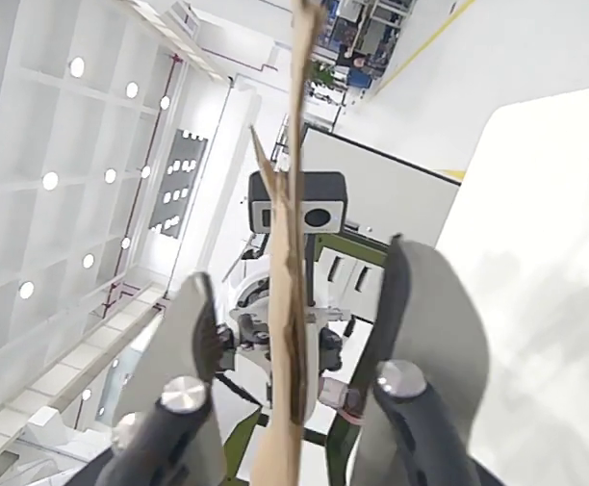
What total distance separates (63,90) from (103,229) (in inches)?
79.06

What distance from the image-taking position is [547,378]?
32.6 cm

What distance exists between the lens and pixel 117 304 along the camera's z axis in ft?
22.52

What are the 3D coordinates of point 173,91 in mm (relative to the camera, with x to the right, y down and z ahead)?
(-1705, -2177, 6686)

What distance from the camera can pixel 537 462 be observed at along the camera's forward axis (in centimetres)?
30.5

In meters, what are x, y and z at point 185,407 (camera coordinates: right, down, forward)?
(-0.019, 0.029, 0.081)

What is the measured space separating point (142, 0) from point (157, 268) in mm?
3507

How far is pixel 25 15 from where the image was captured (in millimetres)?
4569

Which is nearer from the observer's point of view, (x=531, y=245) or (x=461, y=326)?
(x=461, y=326)

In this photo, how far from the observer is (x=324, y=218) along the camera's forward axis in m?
0.31

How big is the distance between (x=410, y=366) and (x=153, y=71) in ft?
23.83

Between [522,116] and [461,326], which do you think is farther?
[522,116]

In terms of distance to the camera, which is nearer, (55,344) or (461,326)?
(461,326)

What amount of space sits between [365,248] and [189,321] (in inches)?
32.62

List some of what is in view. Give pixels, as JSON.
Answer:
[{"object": "thin cardboard", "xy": [293, 77]}]

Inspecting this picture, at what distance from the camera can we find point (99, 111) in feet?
19.28

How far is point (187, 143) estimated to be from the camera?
21.916ft

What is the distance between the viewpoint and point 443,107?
2956mm
